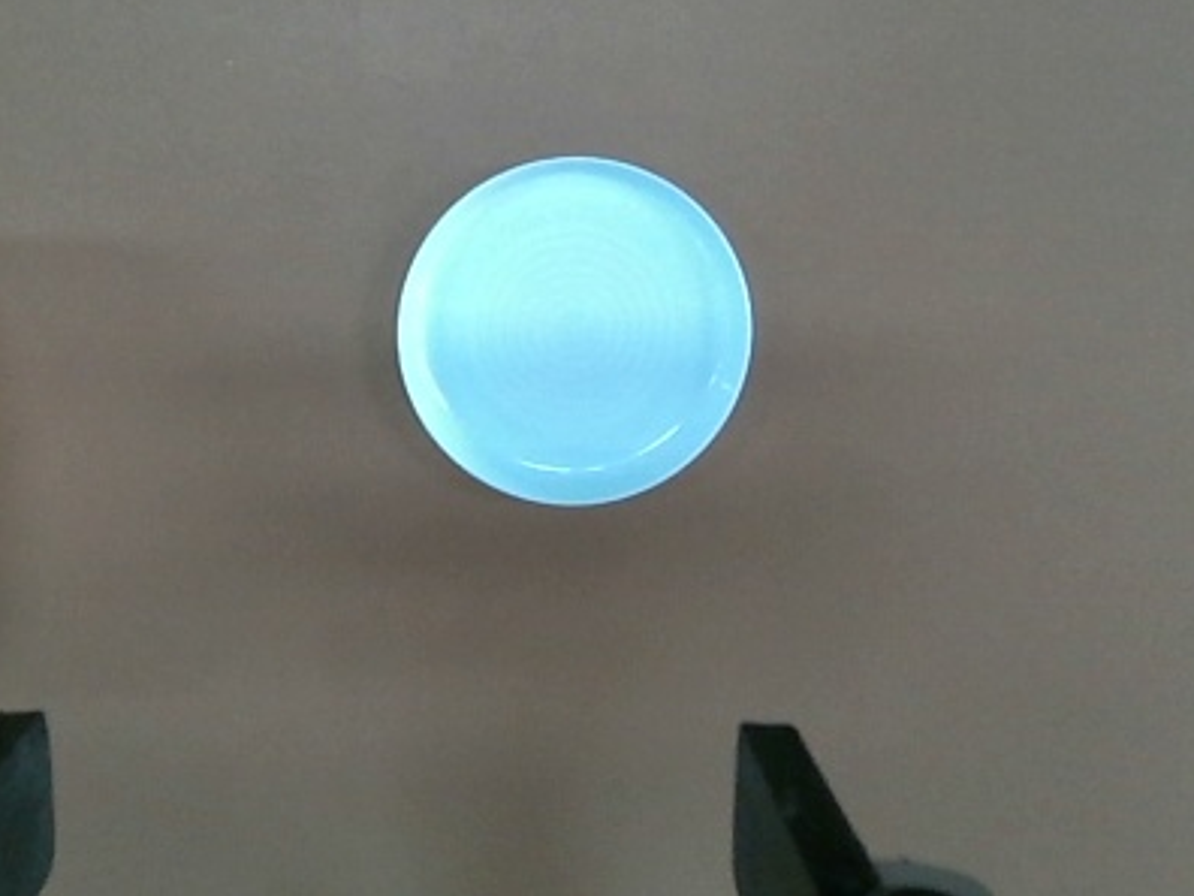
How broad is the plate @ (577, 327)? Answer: I'd say 185 millimetres.
